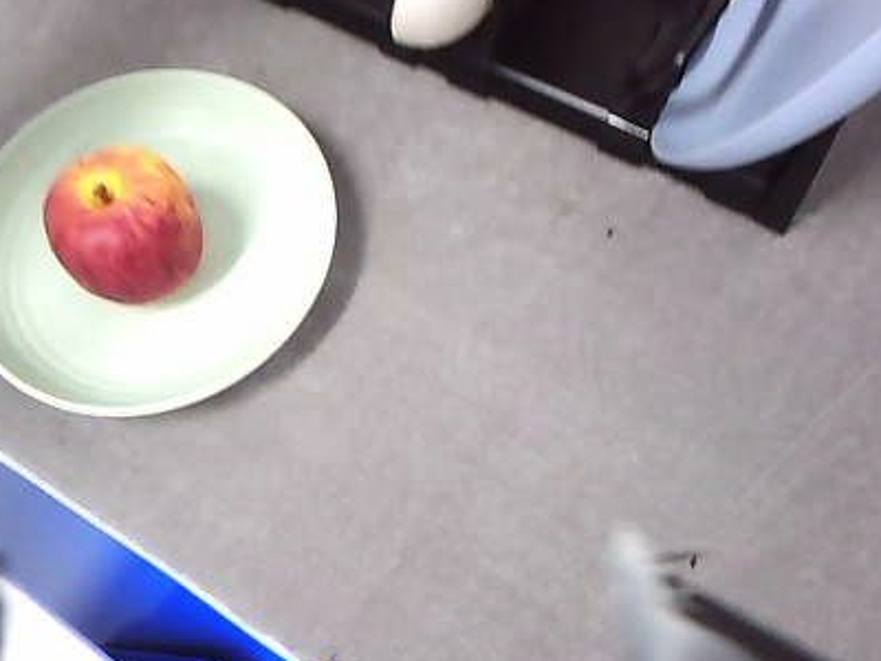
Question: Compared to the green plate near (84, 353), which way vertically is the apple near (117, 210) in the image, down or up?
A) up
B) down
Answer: A

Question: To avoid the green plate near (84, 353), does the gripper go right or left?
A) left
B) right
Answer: B

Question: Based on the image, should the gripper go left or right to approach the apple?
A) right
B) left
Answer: B

